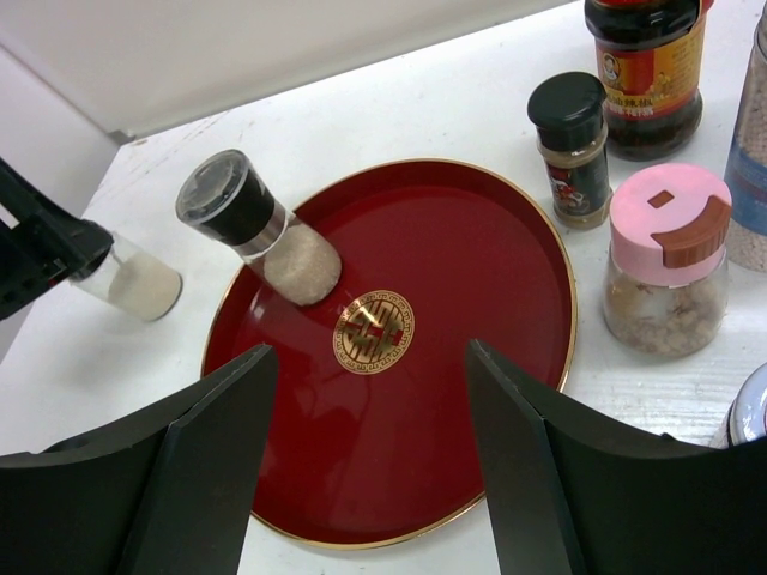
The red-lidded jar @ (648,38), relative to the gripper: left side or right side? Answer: Right
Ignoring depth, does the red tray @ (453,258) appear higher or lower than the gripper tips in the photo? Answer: Higher
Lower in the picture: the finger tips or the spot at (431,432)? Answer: The spot at (431,432)
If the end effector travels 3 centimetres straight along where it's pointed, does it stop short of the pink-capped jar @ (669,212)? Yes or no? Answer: Yes
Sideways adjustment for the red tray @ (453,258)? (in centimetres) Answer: Right: 5.9 centimetres
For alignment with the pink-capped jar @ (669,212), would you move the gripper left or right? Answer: Right
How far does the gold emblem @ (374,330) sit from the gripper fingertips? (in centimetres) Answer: 21.6 centimetres
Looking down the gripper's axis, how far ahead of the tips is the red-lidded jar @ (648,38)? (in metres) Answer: 0.190 metres
